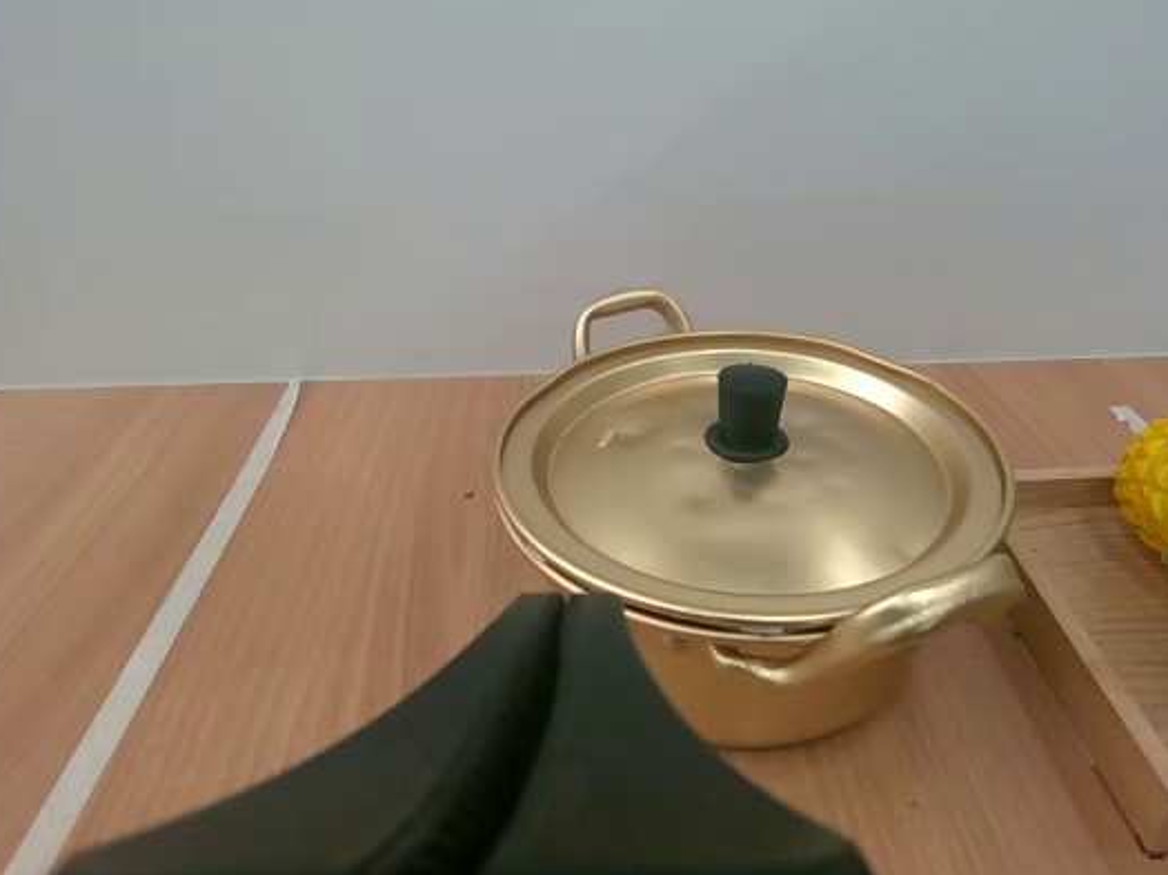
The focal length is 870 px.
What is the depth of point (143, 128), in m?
0.409
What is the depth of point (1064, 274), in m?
0.492
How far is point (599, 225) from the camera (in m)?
0.455
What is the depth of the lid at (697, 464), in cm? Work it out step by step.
Real size ≈ 16.5 cm
Edge pixels: (514, 414), (993, 546)
Size in pixels = √((993 − 514)² + (546 − 414)²) = 497 px
Depth = focal length × real size ÷ size in pixels = 870 × 16.5 ÷ 497 = 28.9 cm
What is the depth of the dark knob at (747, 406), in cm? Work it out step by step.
Real size ≈ 3.2 cm
Edge pixels: (747, 364), (747, 461)
Size in pixels = 461 − 364 = 97 px
Depth = focal length × real size ÷ size in pixels = 870 × 3.2 ÷ 97 = 28.7 cm
